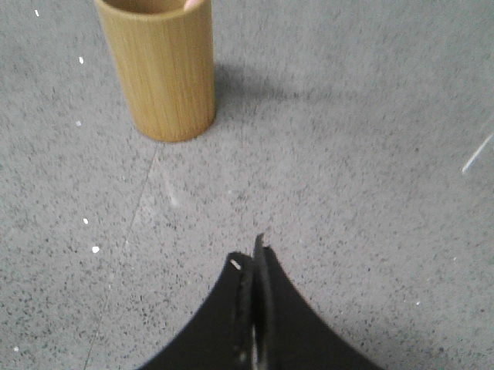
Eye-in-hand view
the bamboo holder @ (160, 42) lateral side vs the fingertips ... left
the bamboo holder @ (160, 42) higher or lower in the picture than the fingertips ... higher
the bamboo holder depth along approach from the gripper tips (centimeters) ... 17.7
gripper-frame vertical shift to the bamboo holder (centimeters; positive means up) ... 6.5
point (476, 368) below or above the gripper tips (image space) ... below
